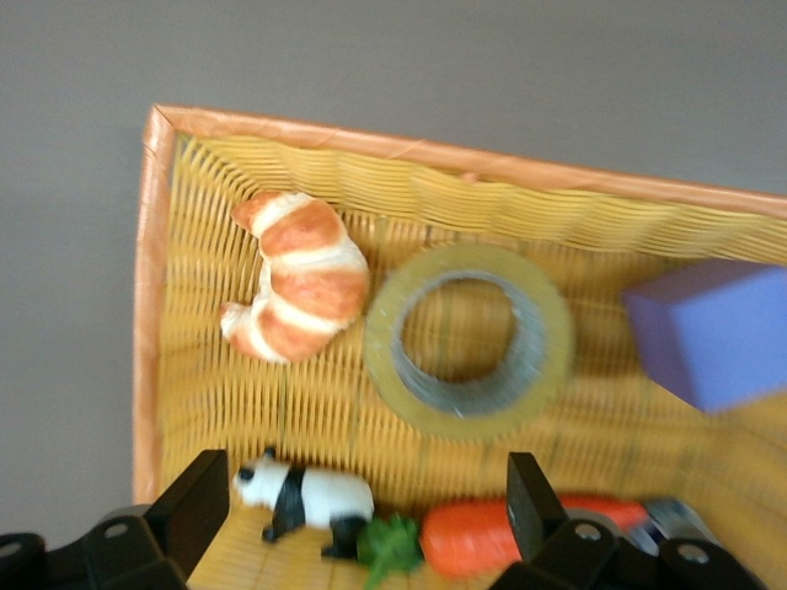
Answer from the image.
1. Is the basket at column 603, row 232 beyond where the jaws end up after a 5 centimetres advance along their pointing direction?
Yes.
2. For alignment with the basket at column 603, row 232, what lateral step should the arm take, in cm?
Looks like 13 centimetres to the right.
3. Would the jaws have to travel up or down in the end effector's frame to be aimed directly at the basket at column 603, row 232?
The gripper should go up.
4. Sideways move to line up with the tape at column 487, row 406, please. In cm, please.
Probably 6 centimetres to the right.
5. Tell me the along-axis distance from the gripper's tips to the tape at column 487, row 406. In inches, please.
About 4 inches, forward only.
